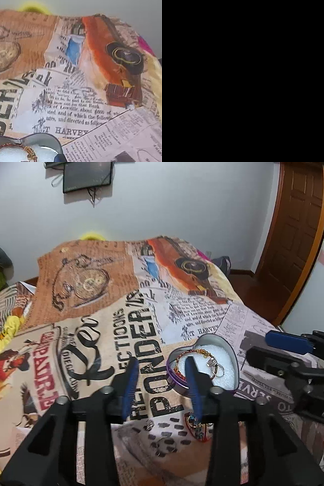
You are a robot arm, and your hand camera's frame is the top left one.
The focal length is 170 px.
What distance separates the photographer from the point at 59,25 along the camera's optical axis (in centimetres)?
72.7

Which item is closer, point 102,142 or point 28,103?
point 102,142

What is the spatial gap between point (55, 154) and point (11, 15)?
2.179 ft

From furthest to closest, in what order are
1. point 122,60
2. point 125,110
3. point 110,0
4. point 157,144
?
1. point 110,0
2. point 122,60
3. point 125,110
4. point 157,144

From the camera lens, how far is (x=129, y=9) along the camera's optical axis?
1311mm

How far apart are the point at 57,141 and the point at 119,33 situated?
56.9cm

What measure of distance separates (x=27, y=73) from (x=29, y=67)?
6.3cm

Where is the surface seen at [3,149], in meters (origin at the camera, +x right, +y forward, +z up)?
(-0.091, 0.179, -0.083)

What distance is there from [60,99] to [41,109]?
37mm

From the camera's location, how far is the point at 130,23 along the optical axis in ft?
4.536

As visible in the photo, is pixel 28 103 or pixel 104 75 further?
pixel 104 75

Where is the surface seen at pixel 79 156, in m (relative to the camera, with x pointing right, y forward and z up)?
(0.002, 0.207, -0.095)

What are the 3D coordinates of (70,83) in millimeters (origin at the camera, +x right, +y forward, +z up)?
(-25, 400, -7)

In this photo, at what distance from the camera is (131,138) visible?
9.23 inches

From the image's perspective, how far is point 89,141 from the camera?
22.7cm

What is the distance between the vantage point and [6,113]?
0.805 ft

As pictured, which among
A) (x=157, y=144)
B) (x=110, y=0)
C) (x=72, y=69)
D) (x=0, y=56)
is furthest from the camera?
(x=110, y=0)

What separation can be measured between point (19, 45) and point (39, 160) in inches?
17.64

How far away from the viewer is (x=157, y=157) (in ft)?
0.674

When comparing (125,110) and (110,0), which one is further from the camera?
(110,0)

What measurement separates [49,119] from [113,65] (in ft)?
1.236

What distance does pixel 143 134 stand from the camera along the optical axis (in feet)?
0.790

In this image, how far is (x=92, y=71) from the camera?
1.701ft
